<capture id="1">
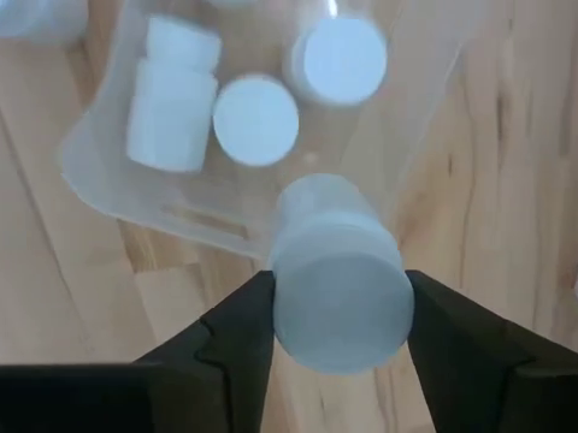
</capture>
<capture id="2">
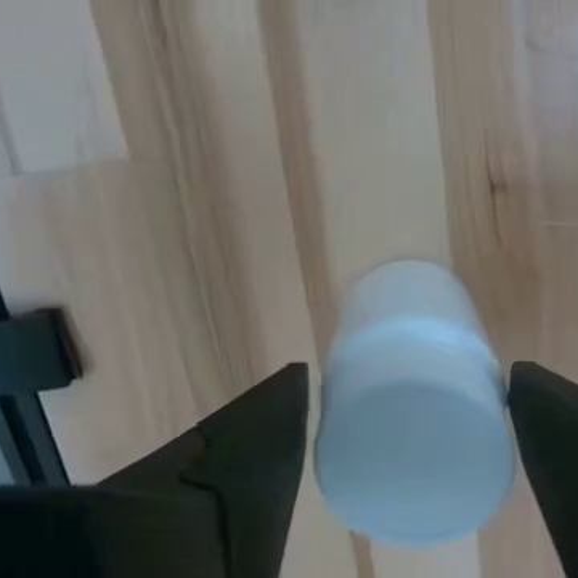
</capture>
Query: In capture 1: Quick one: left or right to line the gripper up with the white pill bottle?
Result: left
